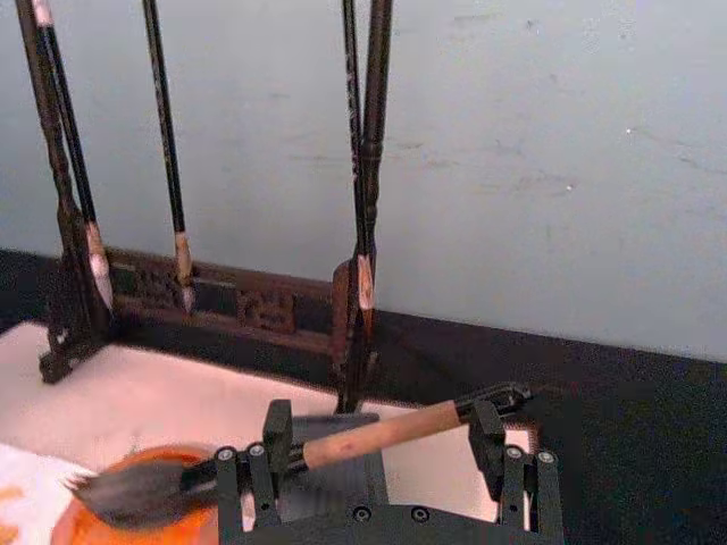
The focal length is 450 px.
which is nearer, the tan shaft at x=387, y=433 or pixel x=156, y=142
The tan shaft at x=387, y=433 sits closer.
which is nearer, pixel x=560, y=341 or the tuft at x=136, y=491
The tuft at x=136, y=491 sits closer.
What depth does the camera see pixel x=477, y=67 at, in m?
Approximately 0.382m.
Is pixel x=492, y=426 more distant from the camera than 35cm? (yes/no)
No
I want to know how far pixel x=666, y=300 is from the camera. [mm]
About 422mm from the camera.
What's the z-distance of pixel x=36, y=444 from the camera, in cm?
Maybe 32.7cm.
